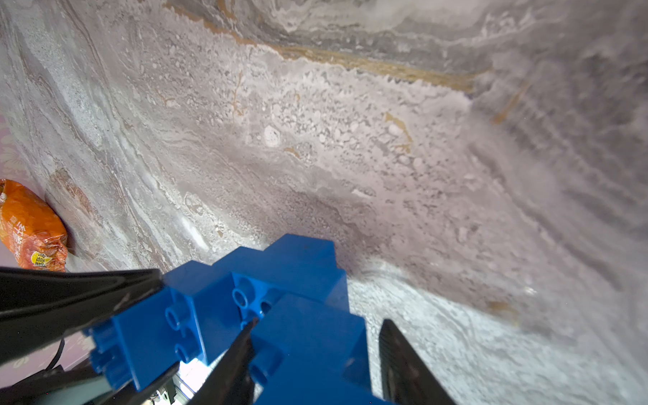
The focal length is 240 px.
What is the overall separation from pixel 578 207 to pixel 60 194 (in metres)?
0.524

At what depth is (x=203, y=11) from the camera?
118 millimetres

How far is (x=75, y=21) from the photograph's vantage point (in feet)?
0.583

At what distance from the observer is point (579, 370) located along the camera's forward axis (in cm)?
9.1

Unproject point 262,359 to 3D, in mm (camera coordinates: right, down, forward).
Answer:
(-18, 43, 72)

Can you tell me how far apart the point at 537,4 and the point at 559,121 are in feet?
0.100

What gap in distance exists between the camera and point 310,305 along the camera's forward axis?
86 mm

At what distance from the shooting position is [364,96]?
95 millimetres

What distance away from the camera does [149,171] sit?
193 millimetres

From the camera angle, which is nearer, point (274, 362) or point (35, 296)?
point (274, 362)

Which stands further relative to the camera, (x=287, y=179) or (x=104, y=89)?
(x=104, y=89)

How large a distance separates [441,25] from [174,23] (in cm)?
13.9

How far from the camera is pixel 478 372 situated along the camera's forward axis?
110mm

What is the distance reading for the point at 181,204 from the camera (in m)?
0.185

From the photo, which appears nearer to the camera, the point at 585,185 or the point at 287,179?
the point at 585,185

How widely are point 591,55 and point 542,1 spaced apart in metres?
0.018

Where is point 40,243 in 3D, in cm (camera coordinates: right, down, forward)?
(-43.4, 5.8, 35.6)
